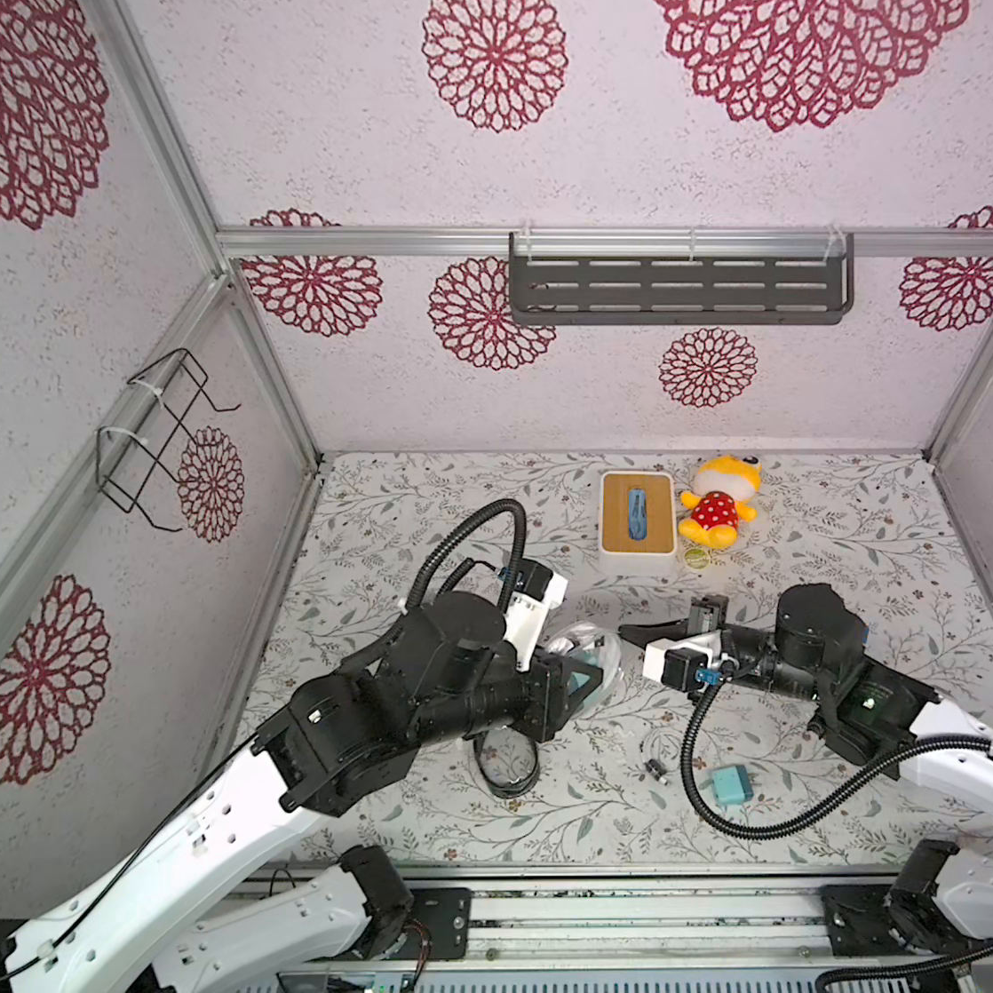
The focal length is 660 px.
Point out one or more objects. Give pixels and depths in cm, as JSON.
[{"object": "teal charger cube", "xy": [731, 784], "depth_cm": 84.4}, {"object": "yellow plush toy", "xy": [714, 503], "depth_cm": 108.3}]
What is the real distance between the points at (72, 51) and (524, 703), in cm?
83.8
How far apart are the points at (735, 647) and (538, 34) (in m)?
0.73
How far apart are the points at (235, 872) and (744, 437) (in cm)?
106.2
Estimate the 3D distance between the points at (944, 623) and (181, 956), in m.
1.01
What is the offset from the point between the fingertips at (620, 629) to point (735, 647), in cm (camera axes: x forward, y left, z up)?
-6.2, -10.5, -0.6
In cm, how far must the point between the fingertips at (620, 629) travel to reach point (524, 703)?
15.3
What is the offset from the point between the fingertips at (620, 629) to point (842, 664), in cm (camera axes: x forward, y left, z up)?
-13.0, -17.9, -0.8
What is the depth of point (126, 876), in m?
0.41
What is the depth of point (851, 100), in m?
0.83
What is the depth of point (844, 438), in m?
1.27
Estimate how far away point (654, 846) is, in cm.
81.0
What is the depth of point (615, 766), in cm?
87.4
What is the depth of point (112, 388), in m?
0.78
